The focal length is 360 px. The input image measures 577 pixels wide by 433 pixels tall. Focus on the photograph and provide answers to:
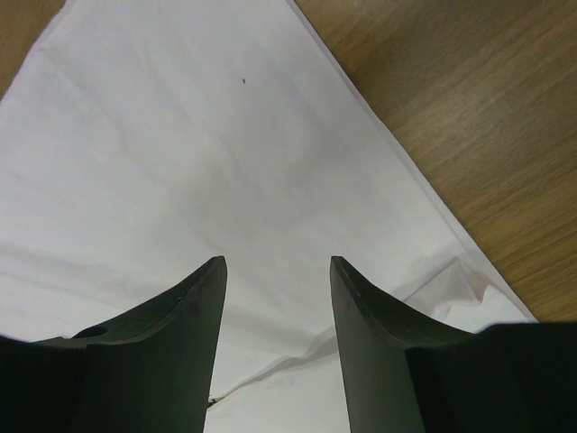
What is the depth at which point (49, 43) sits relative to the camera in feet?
0.615

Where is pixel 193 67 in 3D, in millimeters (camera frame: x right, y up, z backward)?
(-51, 79, -184)

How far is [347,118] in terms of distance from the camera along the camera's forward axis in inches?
7.32

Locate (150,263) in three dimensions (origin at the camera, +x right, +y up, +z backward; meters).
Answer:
(-0.098, -0.032, -0.246)

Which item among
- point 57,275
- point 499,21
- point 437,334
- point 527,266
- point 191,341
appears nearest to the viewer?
point 437,334

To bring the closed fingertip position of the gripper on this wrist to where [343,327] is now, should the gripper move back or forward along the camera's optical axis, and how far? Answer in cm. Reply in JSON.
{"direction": "back", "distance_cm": 3.2}

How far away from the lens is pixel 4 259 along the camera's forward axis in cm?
26.0

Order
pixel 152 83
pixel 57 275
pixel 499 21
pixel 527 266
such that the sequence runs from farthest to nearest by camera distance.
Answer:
pixel 57 275 > pixel 527 266 > pixel 152 83 > pixel 499 21

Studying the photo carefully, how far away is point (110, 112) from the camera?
201 mm

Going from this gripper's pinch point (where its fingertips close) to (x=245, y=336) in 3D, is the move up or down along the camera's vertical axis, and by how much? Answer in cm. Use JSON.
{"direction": "down", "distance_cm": 6.9}

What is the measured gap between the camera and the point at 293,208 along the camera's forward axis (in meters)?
0.213

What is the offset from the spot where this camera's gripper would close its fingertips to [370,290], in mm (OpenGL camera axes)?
(30, -1, 45)

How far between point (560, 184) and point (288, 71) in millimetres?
156

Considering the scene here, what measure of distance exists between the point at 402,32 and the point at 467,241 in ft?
0.397

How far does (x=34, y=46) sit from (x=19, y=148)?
0.213 ft

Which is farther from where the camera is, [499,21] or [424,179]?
[424,179]

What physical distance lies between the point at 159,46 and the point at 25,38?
7.5 centimetres

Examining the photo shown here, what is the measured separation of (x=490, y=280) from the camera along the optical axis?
217mm

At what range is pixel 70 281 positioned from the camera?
26.3 cm

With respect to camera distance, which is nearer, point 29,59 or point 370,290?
point 370,290

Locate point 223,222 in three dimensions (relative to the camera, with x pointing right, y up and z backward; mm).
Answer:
(-43, -3, -224)

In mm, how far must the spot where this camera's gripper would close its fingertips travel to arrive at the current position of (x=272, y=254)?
81

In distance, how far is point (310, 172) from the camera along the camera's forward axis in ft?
0.662

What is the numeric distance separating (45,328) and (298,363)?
21.1 centimetres

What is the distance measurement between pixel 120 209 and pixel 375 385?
20.6 cm

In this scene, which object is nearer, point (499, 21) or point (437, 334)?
point (437, 334)

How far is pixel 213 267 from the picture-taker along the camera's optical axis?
0.131 m
